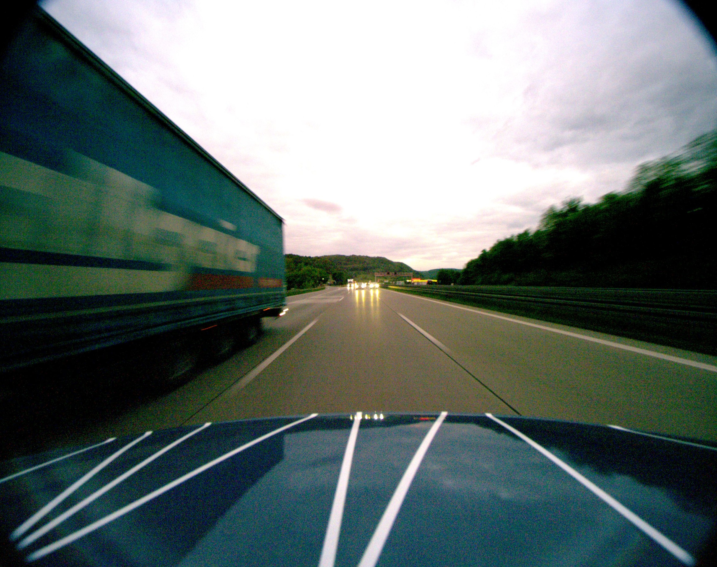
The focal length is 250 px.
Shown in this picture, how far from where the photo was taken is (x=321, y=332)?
8.77 meters

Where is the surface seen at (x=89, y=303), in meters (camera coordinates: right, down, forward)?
(-2.77, 0.17, 2.58)

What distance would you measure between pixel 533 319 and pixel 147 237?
11824 mm

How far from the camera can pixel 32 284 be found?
7.05 feet

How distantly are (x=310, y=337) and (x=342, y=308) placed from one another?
8728 mm

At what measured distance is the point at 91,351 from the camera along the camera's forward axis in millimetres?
2590

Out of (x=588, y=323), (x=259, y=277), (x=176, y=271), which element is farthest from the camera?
(x=588, y=323)

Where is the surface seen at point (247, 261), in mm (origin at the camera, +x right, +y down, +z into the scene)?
(-2803, -609, 6263)

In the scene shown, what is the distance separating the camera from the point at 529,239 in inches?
2545

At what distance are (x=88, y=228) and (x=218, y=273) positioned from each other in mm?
2404

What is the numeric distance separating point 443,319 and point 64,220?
1051 centimetres

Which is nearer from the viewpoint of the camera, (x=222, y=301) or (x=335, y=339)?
(x=222, y=301)

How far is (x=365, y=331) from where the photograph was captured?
8598 millimetres

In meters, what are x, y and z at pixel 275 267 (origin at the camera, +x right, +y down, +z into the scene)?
(-2.82, -0.63, 8.39)

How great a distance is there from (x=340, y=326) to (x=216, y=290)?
5.43 metres

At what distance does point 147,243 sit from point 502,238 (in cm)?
8039

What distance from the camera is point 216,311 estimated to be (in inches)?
191

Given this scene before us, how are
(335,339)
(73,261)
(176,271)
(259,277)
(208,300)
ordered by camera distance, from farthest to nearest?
(335,339), (259,277), (208,300), (176,271), (73,261)

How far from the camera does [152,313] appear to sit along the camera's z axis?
337 cm

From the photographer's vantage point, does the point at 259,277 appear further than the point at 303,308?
No

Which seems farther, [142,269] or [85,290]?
[142,269]

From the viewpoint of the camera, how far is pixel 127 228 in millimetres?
3043

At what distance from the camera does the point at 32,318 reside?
212 cm
